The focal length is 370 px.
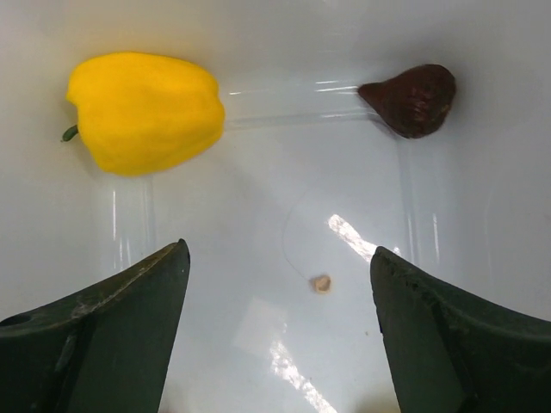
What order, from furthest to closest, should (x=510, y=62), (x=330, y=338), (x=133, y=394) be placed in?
(x=330, y=338), (x=510, y=62), (x=133, y=394)

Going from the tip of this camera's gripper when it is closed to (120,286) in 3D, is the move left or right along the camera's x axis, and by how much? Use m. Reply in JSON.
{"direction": "left", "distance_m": 0.043}

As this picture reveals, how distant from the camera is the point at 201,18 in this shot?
20.6cm

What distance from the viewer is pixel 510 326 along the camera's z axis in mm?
71

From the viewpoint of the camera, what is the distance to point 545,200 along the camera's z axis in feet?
0.594

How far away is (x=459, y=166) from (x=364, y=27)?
11.3 cm

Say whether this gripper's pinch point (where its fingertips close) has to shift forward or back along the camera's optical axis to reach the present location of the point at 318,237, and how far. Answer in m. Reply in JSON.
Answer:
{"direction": "forward", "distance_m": 0.128}

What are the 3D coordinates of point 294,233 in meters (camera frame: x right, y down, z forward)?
(0.014, 0.020, 0.278)

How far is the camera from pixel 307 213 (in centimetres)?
27.9

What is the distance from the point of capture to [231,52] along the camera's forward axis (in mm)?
241

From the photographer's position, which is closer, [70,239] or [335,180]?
[70,239]

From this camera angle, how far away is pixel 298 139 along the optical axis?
281 mm

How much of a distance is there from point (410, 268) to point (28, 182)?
209 millimetres

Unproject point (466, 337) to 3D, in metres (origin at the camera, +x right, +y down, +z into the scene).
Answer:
(0.037, 0.026, 0.071)

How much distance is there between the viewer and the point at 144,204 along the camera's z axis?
283 millimetres

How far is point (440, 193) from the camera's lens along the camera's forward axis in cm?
27.2

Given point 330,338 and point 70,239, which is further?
point 330,338

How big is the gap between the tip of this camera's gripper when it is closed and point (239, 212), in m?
0.135

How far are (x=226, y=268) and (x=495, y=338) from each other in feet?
0.758

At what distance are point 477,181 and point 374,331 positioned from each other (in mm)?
128

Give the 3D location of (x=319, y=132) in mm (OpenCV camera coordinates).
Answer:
(34, -55, 281)

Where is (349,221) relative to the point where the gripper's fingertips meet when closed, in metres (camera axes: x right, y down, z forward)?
(0.055, -0.009, 0.128)

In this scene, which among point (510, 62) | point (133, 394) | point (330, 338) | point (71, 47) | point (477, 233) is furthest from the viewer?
point (330, 338)

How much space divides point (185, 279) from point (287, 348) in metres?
0.153

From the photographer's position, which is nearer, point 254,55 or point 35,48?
point 35,48

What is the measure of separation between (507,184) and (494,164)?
0.050ft

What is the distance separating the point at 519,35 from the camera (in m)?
0.181
